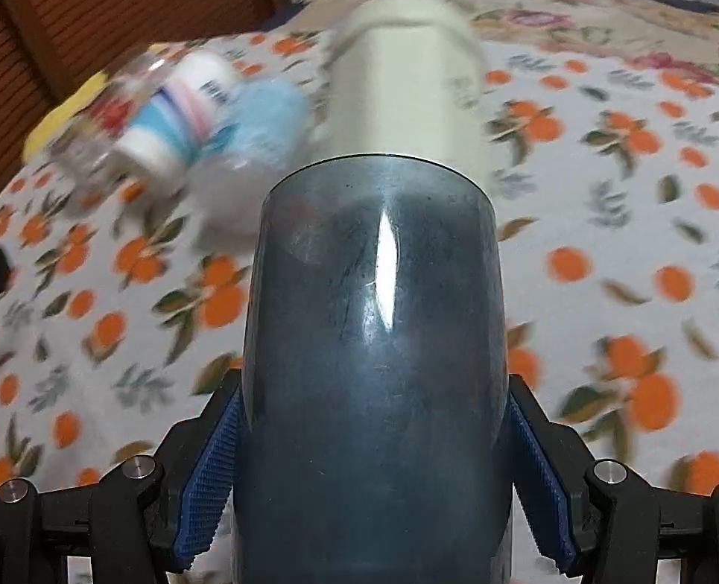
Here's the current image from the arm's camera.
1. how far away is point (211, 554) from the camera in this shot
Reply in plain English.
The estimated depth of point (211, 554) from the camera is 15.8 cm.
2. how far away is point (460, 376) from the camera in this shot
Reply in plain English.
The estimated depth of point (460, 376) from the camera is 8.8 cm.
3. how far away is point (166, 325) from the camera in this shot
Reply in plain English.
The estimated depth of point (166, 325) from the camera is 22.6 cm.
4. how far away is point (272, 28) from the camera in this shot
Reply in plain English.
The estimated depth of point (272, 28) from the camera is 98.6 cm.
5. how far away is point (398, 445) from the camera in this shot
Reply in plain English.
The estimated depth of point (398, 445) from the camera is 8.0 cm.
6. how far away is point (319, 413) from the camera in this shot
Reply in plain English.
The estimated depth of point (319, 413) from the camera is 8.5 cm.
